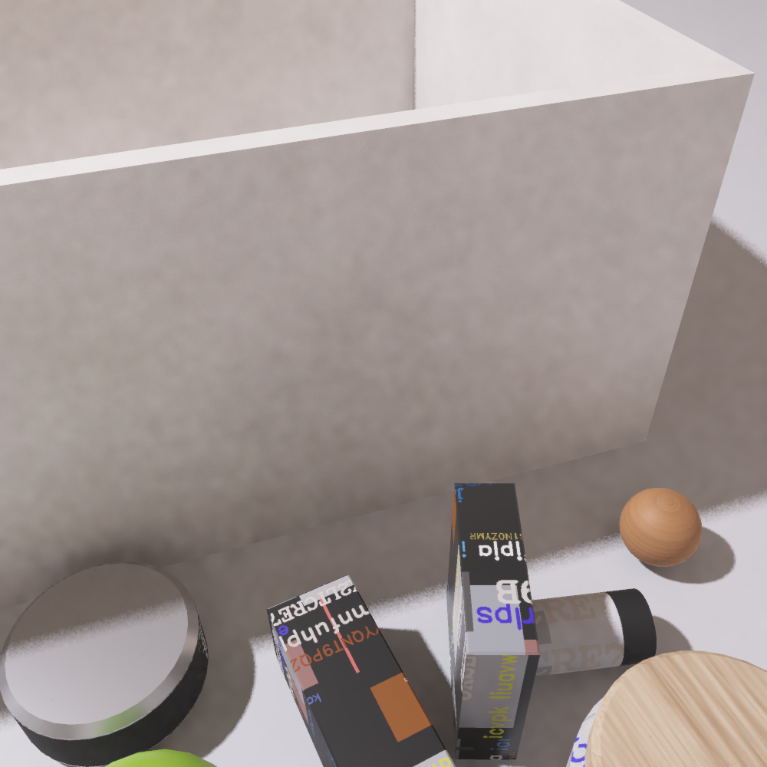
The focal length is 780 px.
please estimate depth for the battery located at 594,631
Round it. 34cm
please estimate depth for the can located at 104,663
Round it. 33cm
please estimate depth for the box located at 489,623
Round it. 28cm
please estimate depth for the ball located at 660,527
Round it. 38cm
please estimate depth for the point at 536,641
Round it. 28cm
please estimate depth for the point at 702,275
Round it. 60cm
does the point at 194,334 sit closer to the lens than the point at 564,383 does Yes
